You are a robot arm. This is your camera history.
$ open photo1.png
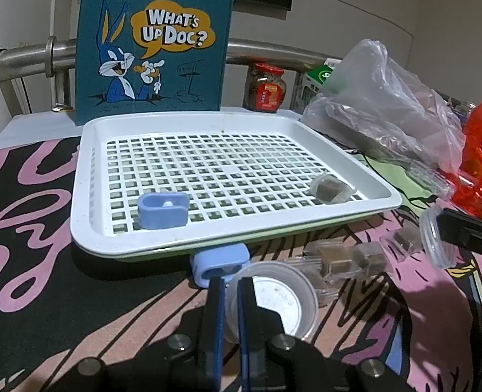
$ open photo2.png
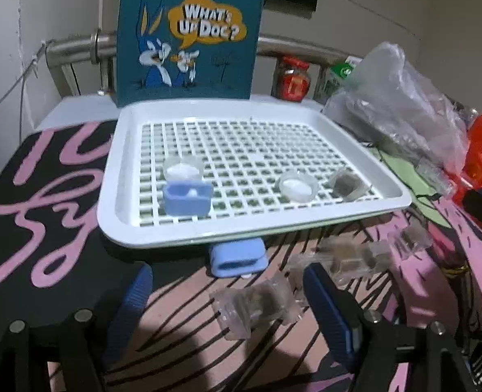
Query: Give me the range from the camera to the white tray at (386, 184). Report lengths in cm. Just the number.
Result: 27.5
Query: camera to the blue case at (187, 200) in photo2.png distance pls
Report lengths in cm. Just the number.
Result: 19.1
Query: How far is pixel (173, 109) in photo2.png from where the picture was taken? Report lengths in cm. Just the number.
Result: 34.0
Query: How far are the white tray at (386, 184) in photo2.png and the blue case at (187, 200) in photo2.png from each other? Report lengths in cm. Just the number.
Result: 23.9
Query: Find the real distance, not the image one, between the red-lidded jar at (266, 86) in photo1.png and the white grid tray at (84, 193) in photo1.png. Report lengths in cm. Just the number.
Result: 46.7
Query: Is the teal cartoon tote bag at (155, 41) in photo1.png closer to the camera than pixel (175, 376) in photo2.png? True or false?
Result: false
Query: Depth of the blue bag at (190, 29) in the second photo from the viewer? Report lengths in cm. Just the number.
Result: 37.0
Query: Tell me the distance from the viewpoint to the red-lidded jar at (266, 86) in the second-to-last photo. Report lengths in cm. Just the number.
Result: 57.3
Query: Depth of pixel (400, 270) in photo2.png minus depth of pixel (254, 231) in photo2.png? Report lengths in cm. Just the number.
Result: 3.1
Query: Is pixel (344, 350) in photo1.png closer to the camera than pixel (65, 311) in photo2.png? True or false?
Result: false
